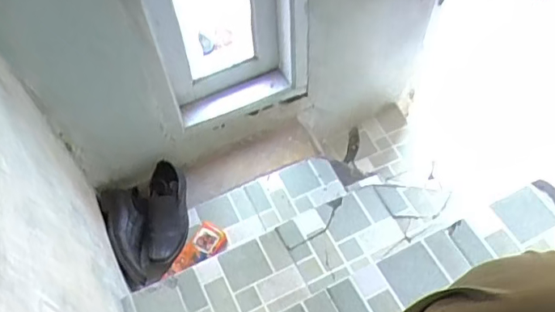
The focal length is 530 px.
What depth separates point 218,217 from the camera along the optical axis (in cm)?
140.8

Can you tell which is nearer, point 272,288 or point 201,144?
point 272,288

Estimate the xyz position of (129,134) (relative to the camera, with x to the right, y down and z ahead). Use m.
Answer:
(-0.389, -0.057, 1.390)

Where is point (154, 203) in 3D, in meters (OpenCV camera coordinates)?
(-0.330, 0.126, 1.408)

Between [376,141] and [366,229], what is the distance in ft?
2.162

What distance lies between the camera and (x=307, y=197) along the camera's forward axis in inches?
59.47

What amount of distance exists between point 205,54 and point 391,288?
2.043 meters

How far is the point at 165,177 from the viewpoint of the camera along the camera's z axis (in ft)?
4.611

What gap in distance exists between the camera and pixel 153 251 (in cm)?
132.2

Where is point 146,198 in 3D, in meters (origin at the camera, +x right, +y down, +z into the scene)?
(-0.346, 0.112, 1.396)

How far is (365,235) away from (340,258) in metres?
0.081

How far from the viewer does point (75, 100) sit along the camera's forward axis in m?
1.299

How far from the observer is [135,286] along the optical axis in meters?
1.273

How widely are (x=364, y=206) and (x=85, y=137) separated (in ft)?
2.422

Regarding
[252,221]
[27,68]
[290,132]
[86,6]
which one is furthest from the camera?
[290,132]

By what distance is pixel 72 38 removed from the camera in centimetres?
116.1

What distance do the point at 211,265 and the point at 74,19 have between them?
0.606 meters

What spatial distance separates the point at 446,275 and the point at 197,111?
0.846 meters

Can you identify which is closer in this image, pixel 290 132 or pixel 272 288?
pixel 272 288

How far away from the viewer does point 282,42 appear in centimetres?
142.9

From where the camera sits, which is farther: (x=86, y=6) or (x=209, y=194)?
(x=209, y=194)

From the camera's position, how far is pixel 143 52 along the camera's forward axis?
46.25 inches

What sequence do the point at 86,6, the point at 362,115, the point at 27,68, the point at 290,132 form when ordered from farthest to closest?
1. the point at 362,115
2. the point at 290,132
3. the point at 27,68
4. the point at 86,6
